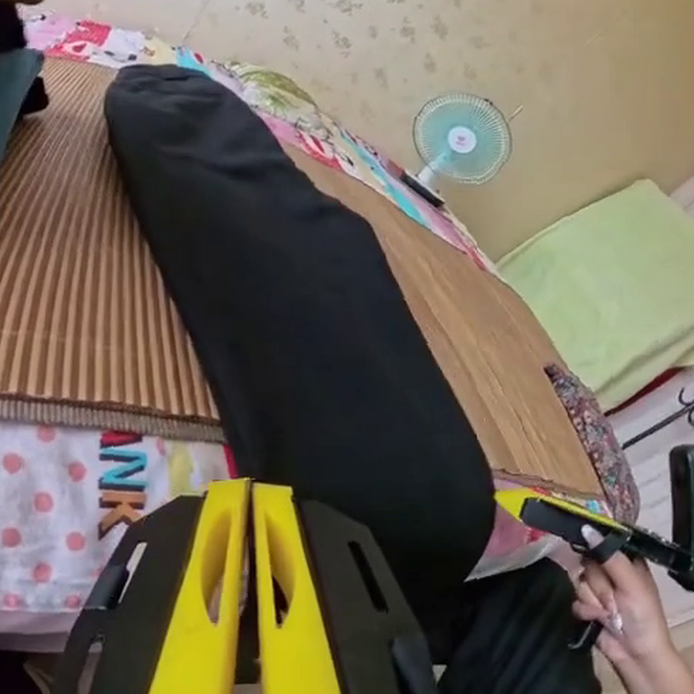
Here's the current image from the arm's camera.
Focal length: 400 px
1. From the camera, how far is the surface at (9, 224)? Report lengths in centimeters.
About 24.5 centimeters.
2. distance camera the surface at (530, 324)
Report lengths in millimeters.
It's roughly 1486 millimeters from the lens.
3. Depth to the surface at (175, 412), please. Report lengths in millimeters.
The surface at (175, 412) sits about 225 millimeters away.
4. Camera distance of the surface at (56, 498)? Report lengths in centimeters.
That's 15.1 centimeters.
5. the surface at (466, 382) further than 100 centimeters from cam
no
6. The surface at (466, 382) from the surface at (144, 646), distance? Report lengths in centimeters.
It's about 61.9 centimeters.
